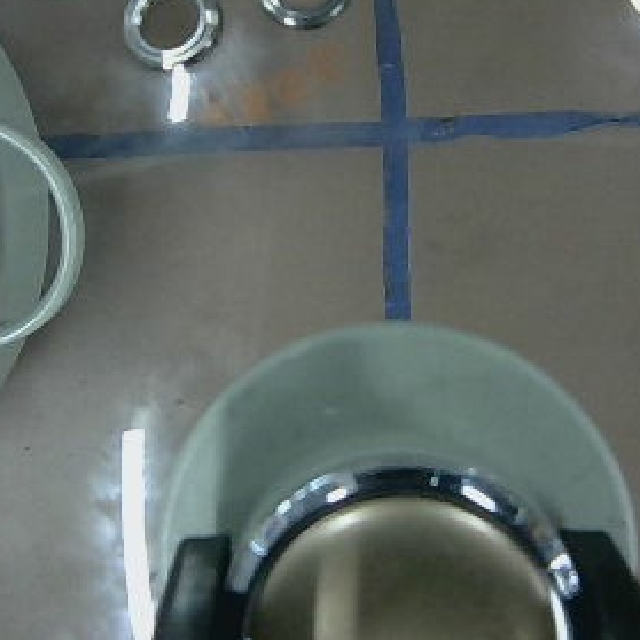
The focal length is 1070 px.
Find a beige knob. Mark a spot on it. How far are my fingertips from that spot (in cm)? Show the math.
Where the fingertips would meet: at (390, 592), depth ≈ 16.0 cm
Beige knob: at (402, 631), depth ≈ 12.7 cm
Forward = object depth - fingertip depth = 12.7 - 16.0 = -3.3 cm
Right of the fingertips ≈ -0.1 cm
Down from the fingertips ≈ -0.7 cm
Total distance = √(forward² + right² + down²) = √((-3.3)² + (-0.1)² + (-0.7)²) = 3.4 cm
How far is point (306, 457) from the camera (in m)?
0.148
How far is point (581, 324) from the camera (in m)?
0.434
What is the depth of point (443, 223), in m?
0.429
